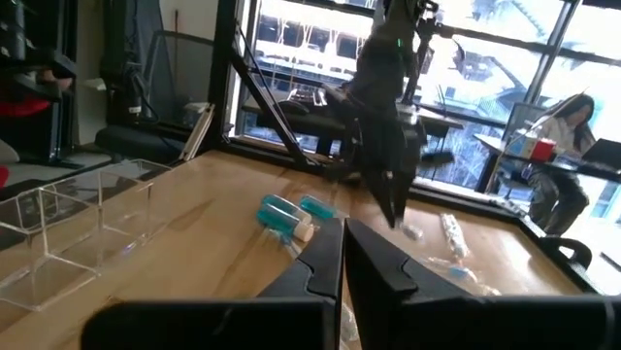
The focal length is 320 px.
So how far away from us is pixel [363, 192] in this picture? 0.70 m.
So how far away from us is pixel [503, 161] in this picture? 2.53 m.
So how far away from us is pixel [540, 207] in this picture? 2.78 m.
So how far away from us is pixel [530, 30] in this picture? 3.13 m.
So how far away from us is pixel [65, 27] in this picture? 2.29 m.
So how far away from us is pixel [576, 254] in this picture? 0.56 m.
